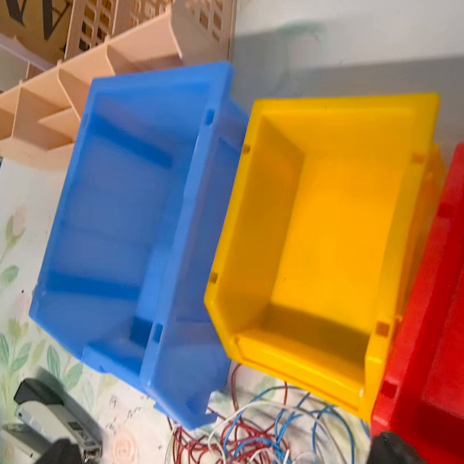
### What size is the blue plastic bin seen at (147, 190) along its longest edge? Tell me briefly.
Roughly 24.0 cm.

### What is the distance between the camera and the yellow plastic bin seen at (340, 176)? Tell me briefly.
It's 30.9 cm away.

